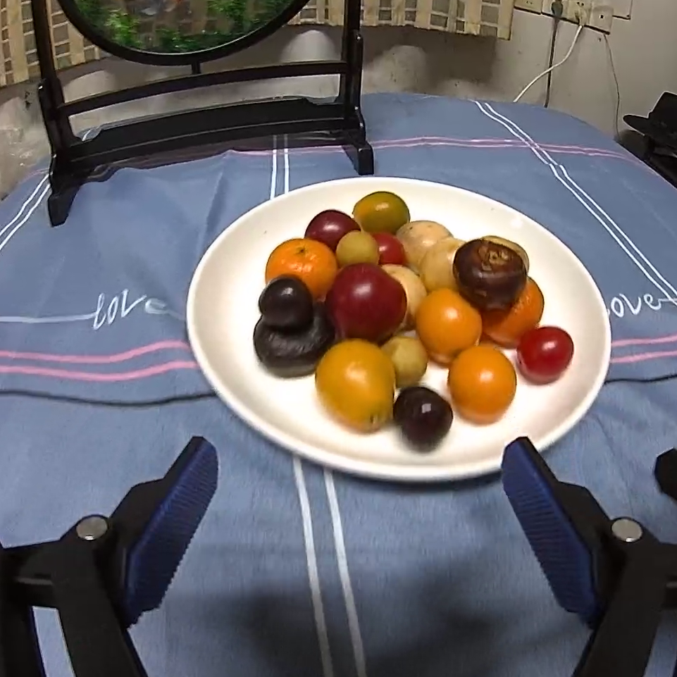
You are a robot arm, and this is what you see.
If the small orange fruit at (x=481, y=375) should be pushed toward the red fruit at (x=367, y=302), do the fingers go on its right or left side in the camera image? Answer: Right.
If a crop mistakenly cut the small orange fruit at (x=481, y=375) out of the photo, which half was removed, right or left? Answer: Right.
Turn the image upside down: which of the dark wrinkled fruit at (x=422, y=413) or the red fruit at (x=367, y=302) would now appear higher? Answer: The dark wrinkled fruit.
